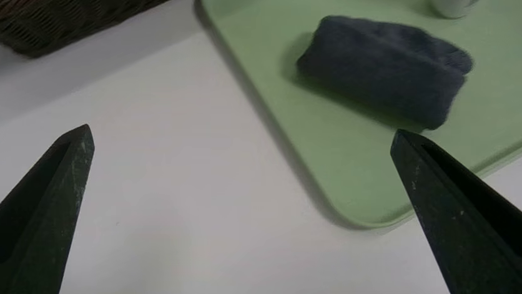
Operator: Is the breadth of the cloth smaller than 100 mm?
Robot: yes
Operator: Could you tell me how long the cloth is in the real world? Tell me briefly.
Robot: around 110 mm
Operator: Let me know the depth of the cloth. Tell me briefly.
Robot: About 290 mm from the camera.
